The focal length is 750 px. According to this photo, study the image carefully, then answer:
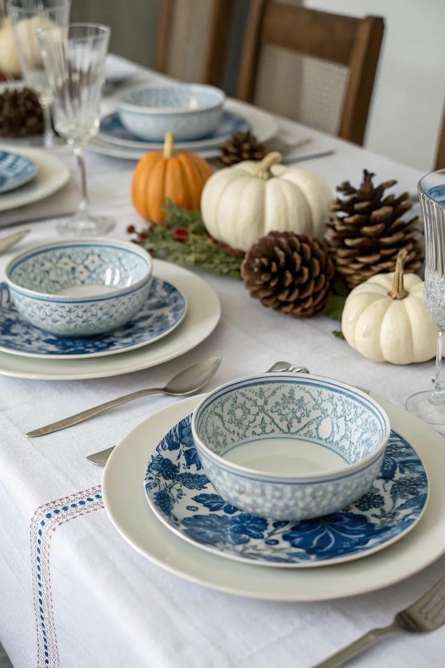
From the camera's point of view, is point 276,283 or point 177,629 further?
point 276,283

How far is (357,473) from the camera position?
16.2 inches

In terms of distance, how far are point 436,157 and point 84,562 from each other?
1139 mm

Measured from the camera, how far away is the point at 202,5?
6.34 feet

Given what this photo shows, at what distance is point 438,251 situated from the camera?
0.56 metres

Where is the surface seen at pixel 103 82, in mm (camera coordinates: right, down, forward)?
(-160, -338, 1012)

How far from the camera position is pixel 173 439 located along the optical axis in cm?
50

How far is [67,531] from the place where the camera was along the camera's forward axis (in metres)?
0.48

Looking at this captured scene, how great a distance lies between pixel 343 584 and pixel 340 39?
4.40 feet

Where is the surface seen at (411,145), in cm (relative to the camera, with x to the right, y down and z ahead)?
(65, -65, 260)

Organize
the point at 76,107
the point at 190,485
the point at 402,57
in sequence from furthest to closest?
1. the point at 402,57
2. the point at 76,107
3. the point at 190,485

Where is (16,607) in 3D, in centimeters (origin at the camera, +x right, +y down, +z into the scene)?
(-15, 20, 56)

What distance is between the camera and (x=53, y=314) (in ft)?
2.15

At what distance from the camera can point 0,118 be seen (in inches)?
51.8

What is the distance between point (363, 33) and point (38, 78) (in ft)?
2.08

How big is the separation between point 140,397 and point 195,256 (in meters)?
0.27

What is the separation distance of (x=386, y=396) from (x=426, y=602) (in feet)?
0.80

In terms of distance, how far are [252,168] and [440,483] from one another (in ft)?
1.69

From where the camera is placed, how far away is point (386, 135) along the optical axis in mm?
2701

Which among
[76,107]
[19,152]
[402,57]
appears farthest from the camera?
[402,57]

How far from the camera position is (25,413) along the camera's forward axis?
61cm

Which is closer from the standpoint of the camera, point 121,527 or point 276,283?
point 121,527

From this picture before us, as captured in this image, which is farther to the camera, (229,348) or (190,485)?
(229,348)
